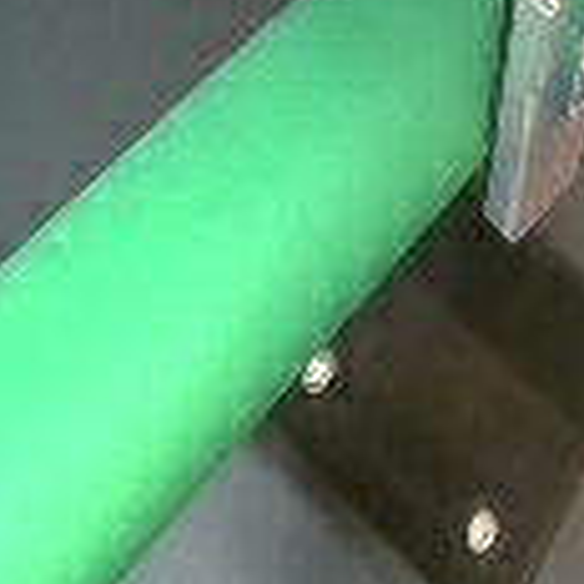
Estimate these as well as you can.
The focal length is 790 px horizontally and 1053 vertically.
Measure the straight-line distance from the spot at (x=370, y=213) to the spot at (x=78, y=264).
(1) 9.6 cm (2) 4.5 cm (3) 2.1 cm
2
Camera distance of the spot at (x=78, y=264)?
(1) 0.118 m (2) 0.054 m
1
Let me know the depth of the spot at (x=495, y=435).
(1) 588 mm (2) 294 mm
2
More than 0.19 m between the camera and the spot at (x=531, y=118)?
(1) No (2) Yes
1
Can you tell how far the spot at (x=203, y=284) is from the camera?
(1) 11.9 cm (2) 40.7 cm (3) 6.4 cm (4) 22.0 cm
1
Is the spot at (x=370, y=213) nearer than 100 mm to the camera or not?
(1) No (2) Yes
1
